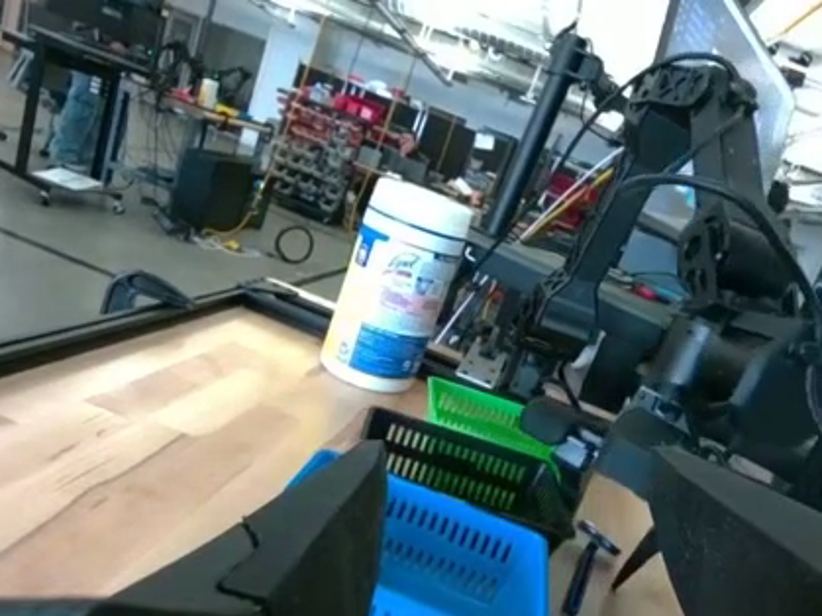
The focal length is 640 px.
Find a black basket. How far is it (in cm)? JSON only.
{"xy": [450, 462], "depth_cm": 51.1}
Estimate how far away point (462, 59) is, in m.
4.479
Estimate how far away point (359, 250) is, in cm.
68.6
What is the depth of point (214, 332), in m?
0.690
